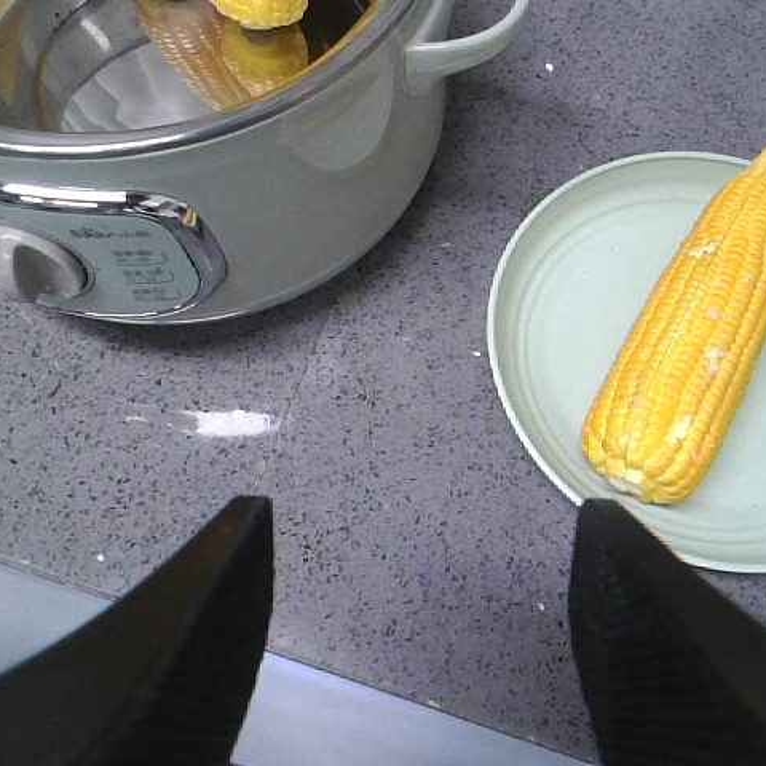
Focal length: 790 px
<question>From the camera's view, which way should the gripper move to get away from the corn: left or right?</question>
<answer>left</answer>
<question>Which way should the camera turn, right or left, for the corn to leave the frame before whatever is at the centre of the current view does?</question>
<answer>left</answer>
